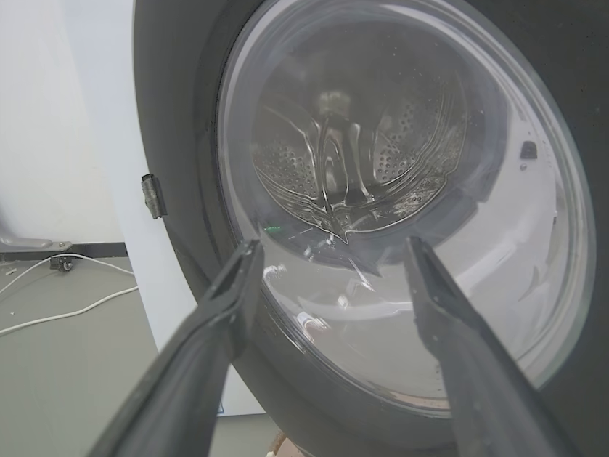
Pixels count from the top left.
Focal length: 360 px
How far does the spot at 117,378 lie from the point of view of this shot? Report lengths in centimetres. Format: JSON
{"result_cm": 75.7}
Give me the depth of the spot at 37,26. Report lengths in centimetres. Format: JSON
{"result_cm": 86.1}
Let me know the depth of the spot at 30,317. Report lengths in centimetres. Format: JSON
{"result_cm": 94.4}
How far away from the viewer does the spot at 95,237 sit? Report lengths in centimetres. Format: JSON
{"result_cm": 113.9}
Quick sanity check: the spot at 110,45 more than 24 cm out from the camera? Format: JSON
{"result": true}
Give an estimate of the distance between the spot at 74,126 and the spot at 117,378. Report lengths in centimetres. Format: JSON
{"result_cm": 65.0}
